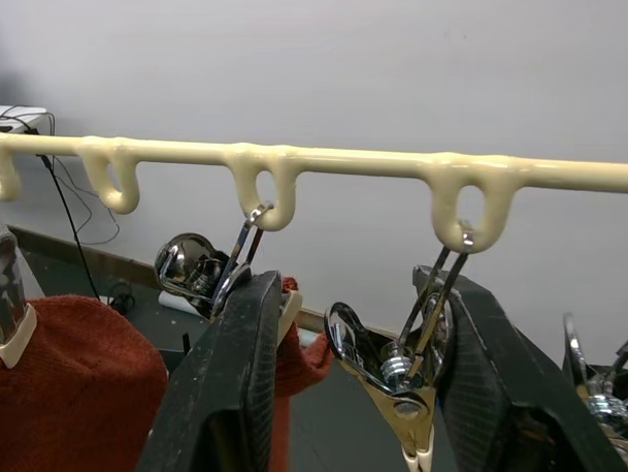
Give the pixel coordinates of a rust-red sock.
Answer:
(70, 390)

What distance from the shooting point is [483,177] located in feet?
0.249

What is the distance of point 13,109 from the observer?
0.886 metres

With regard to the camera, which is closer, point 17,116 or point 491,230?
point 491,230

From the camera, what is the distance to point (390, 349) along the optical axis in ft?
0.296

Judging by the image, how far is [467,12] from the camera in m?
0.651

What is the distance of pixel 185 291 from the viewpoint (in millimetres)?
100

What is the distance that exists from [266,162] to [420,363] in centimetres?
5.7

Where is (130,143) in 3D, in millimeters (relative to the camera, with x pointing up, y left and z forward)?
(22, 43, 95)

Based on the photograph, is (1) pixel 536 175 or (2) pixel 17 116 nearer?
(1) pixel 536 175

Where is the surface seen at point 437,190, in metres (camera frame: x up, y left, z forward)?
(0.009, -0.024, 0.079)

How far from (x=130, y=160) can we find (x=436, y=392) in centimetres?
8.8

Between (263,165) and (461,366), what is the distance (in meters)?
0.057

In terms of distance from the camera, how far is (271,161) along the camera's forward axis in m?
0.087

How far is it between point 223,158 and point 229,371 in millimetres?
48

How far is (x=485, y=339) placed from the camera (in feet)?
0.229

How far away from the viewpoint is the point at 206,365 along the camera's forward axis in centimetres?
6.5

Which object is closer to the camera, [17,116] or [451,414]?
[451,414]
